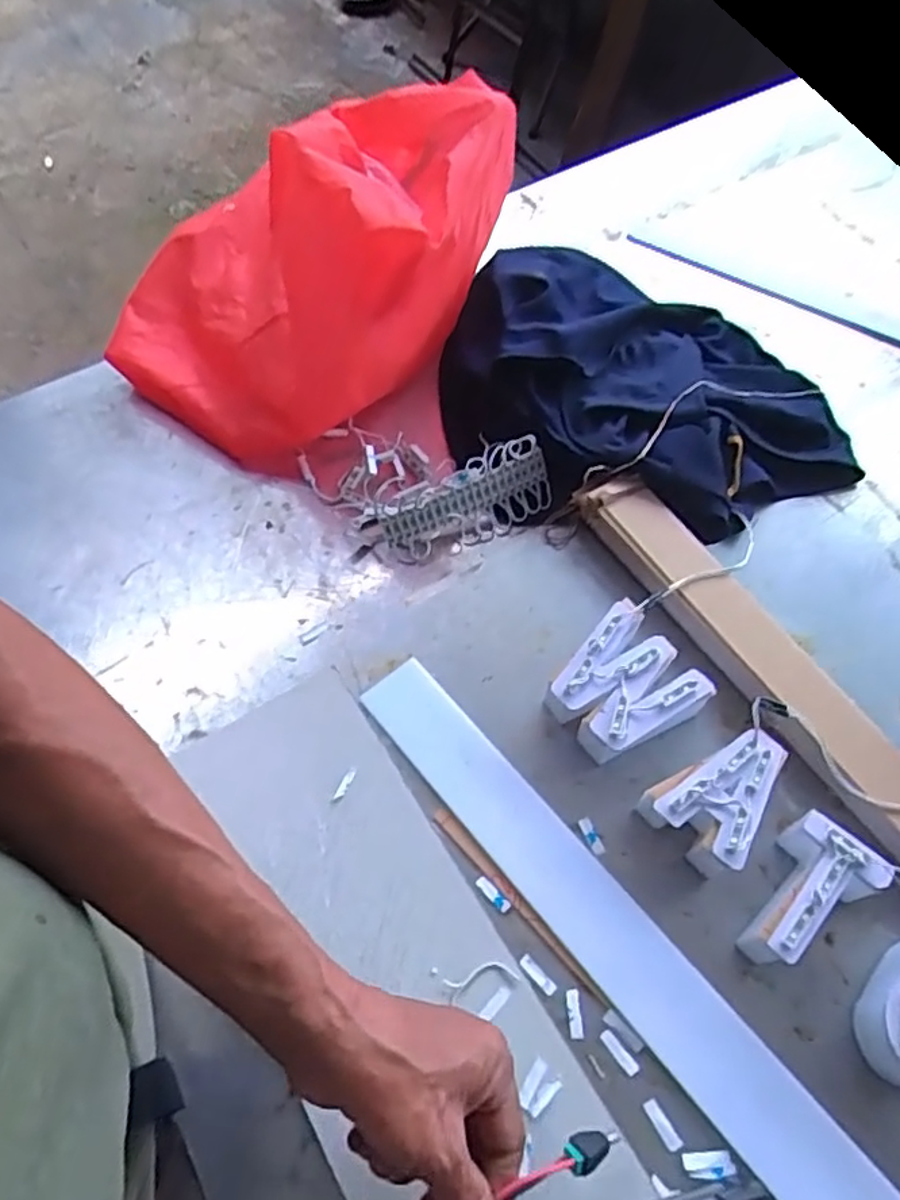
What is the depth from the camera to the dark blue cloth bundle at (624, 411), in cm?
64.0
